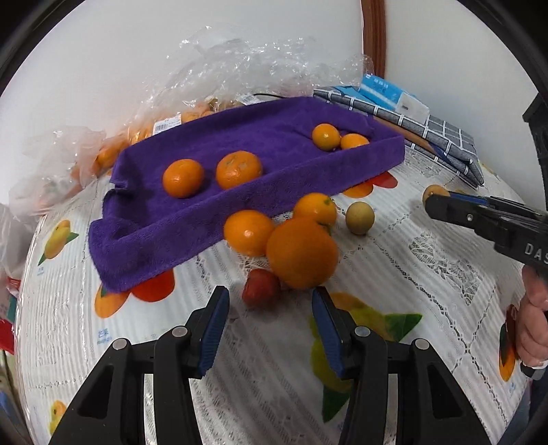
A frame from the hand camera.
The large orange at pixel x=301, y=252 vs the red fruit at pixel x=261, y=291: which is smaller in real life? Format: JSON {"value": "red fruit"}
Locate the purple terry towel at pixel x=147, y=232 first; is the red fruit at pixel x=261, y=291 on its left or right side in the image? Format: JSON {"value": "right"}
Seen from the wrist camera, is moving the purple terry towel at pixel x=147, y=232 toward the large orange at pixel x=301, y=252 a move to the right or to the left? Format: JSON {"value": "right"}
